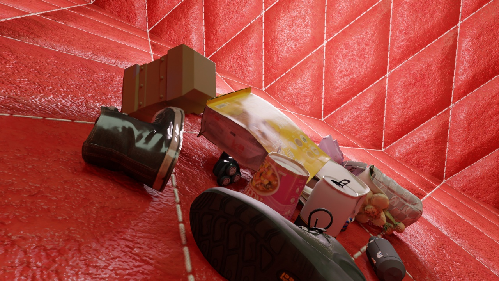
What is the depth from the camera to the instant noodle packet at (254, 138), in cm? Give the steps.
Opposite edges: (208, 100), (315, 175)
True size across the view ≈ 24.7 cm
Apparent size = sqrt((315 - 208)^2 + (175 - 100)^2) = 131 px
Focal length ≈ 360 px
Depth = focal length * true size / apparent size = 360 * 24.7 / 131 = 67.9 cm
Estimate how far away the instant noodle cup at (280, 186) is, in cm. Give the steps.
Opposite edges: (252, 176), (297, 202)
True size across the view ≈ 8.0 cm
Apparent size = sqrt((297 - 252)^2 + (202 - 176)^2) = 52 px
Depth = focal length * true size / apparent size = 360 * 8.0 / 52 = 55.4 cm
